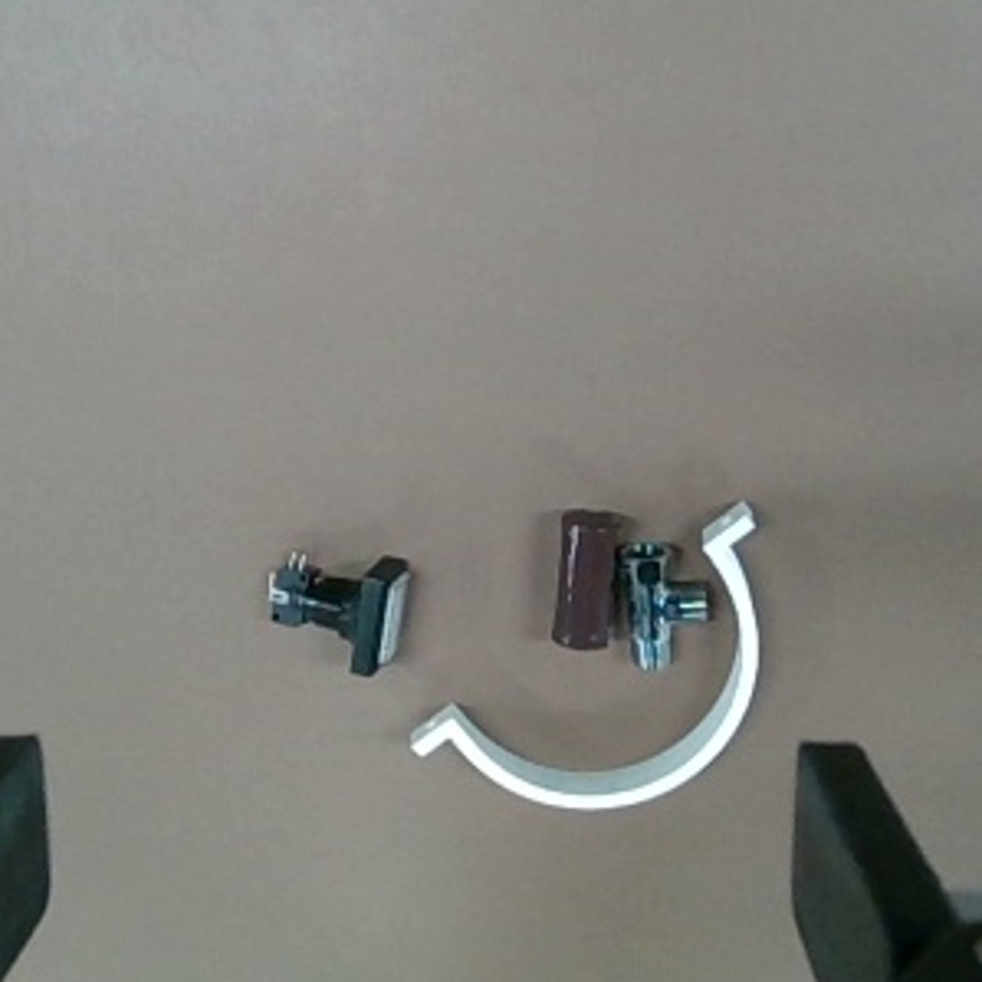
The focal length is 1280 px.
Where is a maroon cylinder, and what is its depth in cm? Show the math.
Location: (589, 530)
Edge pixels: (581, 649), (593, 512)
Apparent size = √((593 − 581)² + (649 − 512)²) = 138 px
Real size ≈ 6.6 cm
Distance from the camera = focal length × real size ÷ apparent size = 1280 × 6.6 ÷ 138 = 61.2 cm
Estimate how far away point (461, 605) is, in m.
0.62
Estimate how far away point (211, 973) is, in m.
0.66
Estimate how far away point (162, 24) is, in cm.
59.2
